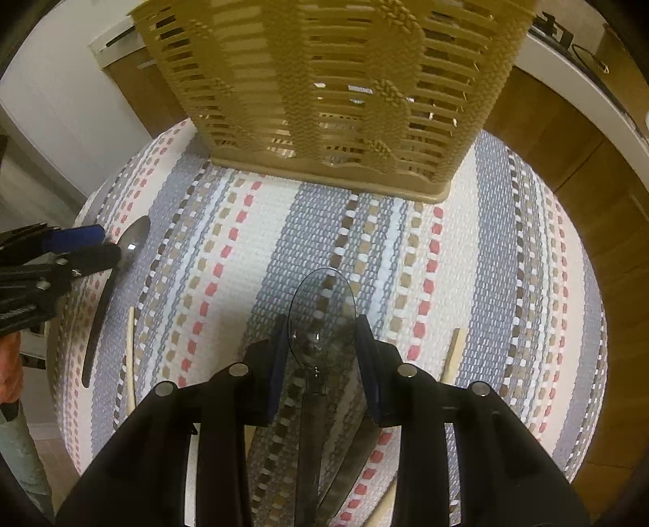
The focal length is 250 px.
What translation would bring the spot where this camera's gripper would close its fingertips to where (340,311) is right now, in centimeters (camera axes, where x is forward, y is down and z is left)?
(0.7, -1.1, -0.9)

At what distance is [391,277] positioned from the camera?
0.459ft

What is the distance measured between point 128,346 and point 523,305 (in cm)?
27.7

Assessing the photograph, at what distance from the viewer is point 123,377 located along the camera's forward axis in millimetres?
129

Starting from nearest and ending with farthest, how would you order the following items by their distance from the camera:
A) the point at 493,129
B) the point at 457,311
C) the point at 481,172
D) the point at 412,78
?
the point at 412,78, the point at 457,311, the point at 481,172, the point at 493,129

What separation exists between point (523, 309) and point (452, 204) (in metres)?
0.088

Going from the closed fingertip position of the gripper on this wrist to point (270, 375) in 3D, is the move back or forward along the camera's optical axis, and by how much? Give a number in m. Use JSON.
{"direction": "back", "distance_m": 0.053}

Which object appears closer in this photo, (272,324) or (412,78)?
(412,78)

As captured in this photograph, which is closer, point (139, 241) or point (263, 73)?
point (263, 73)

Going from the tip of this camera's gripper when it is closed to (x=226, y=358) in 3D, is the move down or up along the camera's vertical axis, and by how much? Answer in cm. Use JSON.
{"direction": "down", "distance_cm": 1.9}

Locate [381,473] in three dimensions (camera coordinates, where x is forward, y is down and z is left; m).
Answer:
(0.103, 0.120, -0.033)

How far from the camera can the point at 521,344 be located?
4.63 inches

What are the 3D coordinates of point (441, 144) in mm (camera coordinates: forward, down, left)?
(108, -61, -61)

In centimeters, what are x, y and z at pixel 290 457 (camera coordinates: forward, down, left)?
(11.0, 11.0, 1.8)

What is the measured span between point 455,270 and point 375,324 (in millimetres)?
60

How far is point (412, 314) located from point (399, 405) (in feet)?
0.237

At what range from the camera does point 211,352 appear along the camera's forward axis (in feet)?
0.437

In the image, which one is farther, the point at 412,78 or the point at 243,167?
the point at 243,167

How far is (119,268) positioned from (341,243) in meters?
0.180

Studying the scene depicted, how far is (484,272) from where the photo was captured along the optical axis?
13.5cm

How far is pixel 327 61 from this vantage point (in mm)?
78

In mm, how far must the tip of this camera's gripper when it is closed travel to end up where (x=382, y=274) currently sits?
46

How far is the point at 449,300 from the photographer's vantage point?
0.433 feet

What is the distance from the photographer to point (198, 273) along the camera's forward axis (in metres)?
0.150

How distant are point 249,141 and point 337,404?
0.166m

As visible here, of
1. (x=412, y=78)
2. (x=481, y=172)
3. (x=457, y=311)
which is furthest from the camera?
(x=481, y=172)

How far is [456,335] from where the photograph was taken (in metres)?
0.125
